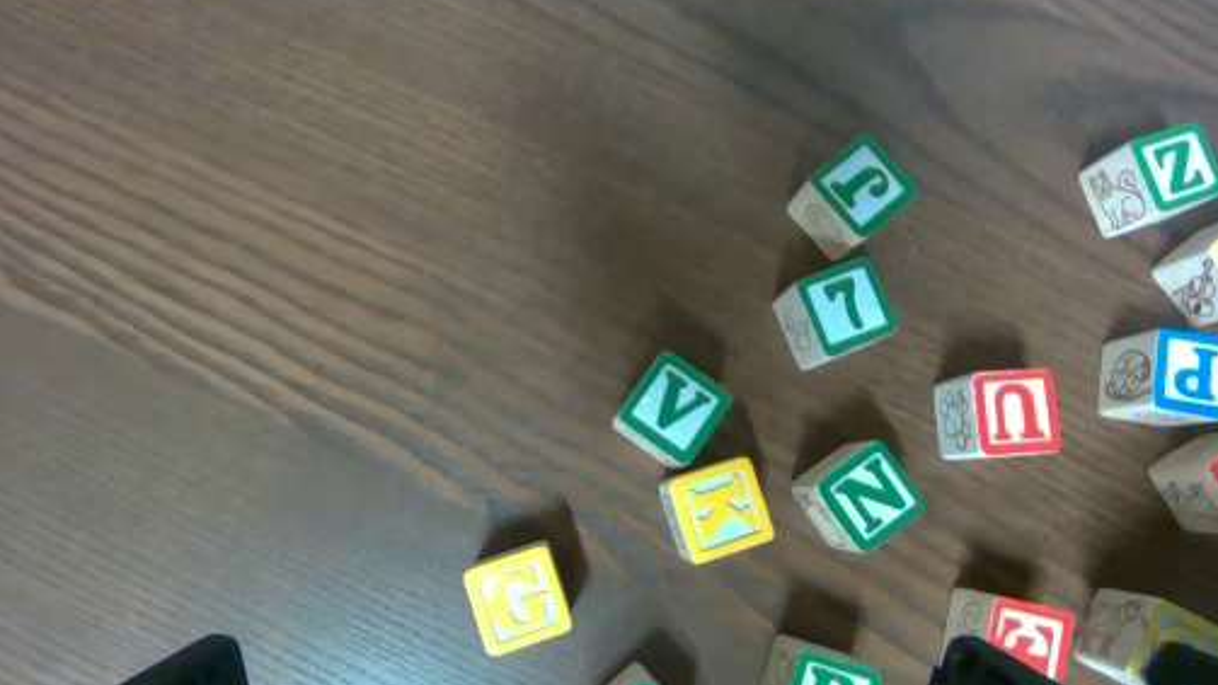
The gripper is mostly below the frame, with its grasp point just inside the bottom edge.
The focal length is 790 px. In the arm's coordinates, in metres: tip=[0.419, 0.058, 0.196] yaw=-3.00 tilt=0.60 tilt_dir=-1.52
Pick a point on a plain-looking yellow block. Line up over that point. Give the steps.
Plain-looking yellow block: at (516, 596)
Going straight down, the gripper lands at: (548, 575)
Gap right in the picture ≈ -0.010 m
Gap up in the picture ≈ -0.007 m
Picture right, in the arm's axes = (cos(yaw), sin(yaw)) = (cos(-3.00), sin(-3.00)) = (-0.990, -0.141)
Picture up, in the arm's axes = (-sin(yaw), cos(yaw)) = (0.141, -0.990)
Move = gap right × picture right + gap up × picture up = -0.010 × (-0.990, -0.141) + (-0.007) × (0.141, -0.990) = (0.009, 0.008) m
Target = tip + move = (0.419, 0.058) + (0.009, 0.008) = (0.428, 0.066) m
Distance to move = √(0.009² + 0.008²) = 0.012 m
Already lined up (within 0.02 m)? 0.012 < 0.02, so yes
